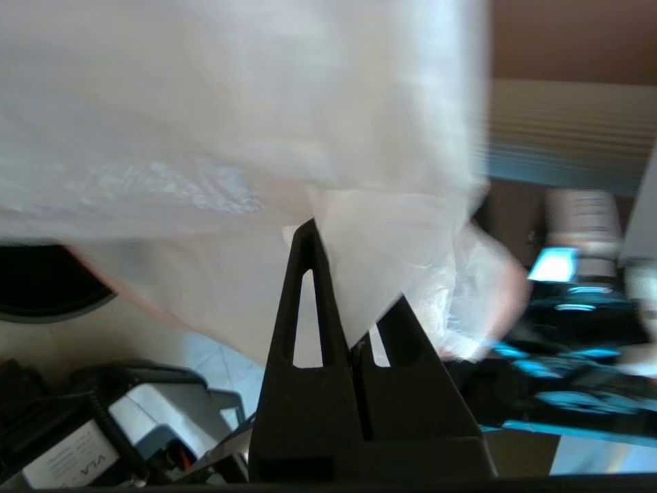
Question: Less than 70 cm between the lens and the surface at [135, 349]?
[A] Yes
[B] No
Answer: B

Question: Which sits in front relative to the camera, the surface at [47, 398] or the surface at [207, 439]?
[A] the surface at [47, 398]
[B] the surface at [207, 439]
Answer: A

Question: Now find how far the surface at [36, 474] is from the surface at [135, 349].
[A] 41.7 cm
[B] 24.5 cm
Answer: A

